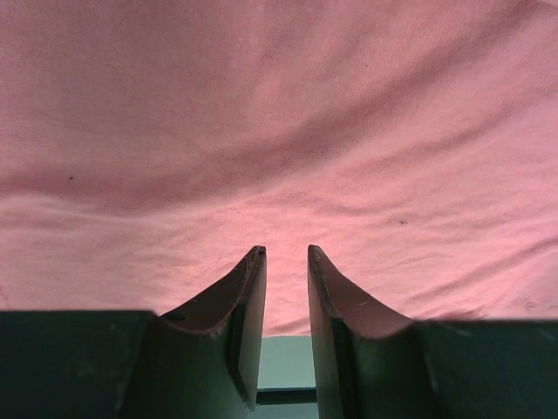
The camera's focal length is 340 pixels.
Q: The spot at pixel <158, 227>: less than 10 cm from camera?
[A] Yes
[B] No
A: [B]
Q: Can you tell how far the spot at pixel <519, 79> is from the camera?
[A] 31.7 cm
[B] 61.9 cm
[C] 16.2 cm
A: [C]
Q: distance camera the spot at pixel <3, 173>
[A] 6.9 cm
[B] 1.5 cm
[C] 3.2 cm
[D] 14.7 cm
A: [D]
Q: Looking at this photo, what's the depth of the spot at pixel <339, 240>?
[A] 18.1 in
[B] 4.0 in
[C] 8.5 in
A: [C]
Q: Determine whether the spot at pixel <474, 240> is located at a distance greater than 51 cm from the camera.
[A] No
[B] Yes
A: [A]
